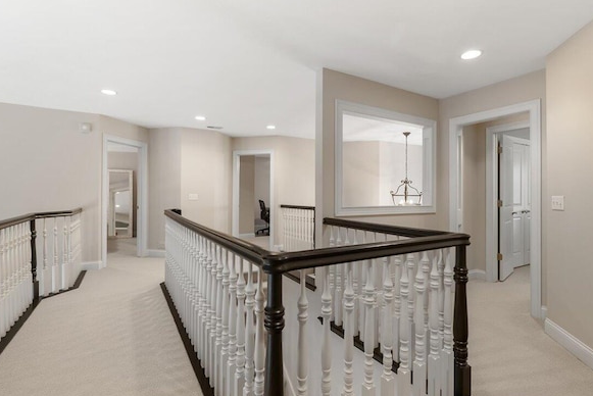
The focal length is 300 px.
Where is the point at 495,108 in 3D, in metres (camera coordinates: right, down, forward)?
(2.26, -1.01, 3.38)

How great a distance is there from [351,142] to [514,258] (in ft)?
13.8

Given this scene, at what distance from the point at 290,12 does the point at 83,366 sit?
286 cm

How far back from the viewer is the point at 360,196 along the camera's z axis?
7412mm

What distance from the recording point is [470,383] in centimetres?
172

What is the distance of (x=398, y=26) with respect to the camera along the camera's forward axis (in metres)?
2.21

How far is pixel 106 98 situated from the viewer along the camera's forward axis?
160 inches

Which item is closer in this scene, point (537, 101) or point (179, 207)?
point (537, 101)

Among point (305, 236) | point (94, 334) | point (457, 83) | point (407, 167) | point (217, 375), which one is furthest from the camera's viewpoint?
point (407, 167)

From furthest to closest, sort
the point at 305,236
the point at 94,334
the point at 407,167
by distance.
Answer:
the point at 407,167 → the point at 305,236 → the point at 94,334

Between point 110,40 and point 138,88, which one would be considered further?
point 138,88

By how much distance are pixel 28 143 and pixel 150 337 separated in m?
3.94

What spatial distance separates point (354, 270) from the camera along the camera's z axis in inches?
97.9

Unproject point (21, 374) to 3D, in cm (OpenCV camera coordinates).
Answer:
(-184, 118, 204)

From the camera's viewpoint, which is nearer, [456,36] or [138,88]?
[456,36]

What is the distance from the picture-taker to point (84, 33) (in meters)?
2.36

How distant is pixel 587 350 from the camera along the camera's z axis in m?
2.13

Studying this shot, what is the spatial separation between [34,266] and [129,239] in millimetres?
5022

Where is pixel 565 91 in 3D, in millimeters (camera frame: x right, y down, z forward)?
(2141, -849, 2368)

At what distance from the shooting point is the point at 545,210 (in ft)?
9.59

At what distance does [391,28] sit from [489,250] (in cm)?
338

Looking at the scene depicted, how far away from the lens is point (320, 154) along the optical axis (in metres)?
3.00

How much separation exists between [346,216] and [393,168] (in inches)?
191
